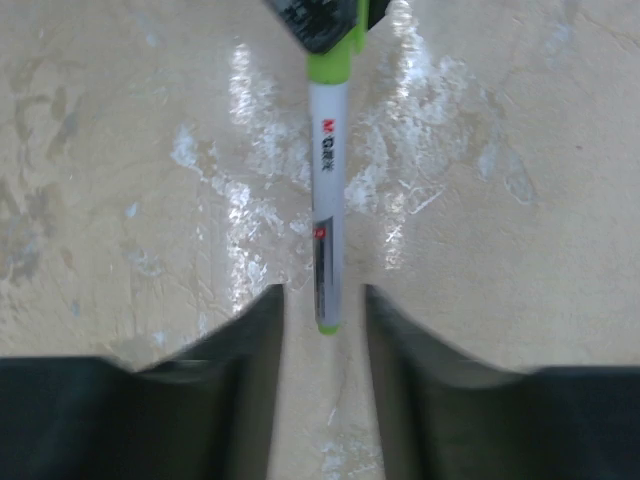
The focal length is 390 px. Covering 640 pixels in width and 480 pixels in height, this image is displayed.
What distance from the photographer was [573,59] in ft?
0.685

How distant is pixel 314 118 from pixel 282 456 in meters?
0.205

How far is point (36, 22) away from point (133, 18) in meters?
0.056

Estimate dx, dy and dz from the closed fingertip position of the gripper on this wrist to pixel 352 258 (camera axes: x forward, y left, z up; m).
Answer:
(0.074, -0.015, 0.011)

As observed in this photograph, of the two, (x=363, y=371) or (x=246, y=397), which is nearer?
(x=246, y=397)

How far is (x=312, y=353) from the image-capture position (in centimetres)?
22.9

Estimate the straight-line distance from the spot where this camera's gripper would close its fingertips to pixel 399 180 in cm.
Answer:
9.7

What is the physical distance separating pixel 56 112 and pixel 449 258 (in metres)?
0.240

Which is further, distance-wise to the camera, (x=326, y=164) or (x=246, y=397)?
(x=326, y=164)

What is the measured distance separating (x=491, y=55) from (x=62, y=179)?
0.252 meters

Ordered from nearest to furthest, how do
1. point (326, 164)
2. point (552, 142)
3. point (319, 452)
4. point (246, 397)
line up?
point (246, 397), point (326, 164), point (552, 142), point (319, 452)

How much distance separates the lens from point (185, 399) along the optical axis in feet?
0.146

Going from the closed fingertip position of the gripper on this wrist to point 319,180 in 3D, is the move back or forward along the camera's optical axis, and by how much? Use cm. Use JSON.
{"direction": "back", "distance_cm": 2.7}

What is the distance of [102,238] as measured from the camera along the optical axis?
0.229 m

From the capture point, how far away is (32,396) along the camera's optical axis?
3.2 centimetres

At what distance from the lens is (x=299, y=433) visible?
23.3cm

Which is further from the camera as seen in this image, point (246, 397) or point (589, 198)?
point (589, 198)

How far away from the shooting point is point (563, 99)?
8.30 inches

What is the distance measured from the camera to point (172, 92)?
22.0 cm

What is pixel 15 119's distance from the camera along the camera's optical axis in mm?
226

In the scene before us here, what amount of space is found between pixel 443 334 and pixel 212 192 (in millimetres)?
155

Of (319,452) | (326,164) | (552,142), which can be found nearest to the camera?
(326,164)

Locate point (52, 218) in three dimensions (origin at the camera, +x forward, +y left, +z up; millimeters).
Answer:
(229, 163, 16)

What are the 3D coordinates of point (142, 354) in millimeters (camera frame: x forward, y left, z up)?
(234, 111, -65)

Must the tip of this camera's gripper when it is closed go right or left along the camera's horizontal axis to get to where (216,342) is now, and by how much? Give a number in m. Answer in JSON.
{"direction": "left", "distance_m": 0.024}

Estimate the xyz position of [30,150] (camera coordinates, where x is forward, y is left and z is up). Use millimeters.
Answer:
(227, 174, 56)

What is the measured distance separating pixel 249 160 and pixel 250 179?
0.011m
